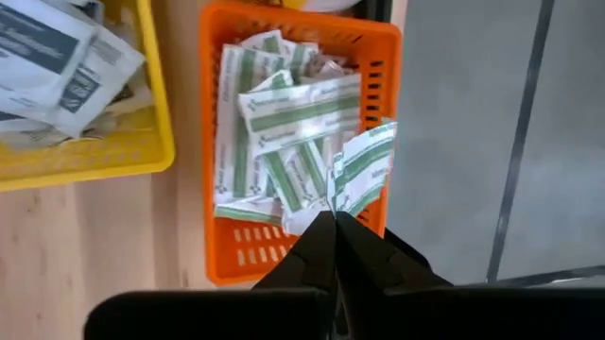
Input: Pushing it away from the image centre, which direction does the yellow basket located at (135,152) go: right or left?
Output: Left
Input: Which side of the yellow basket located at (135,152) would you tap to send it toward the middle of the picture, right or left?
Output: Left
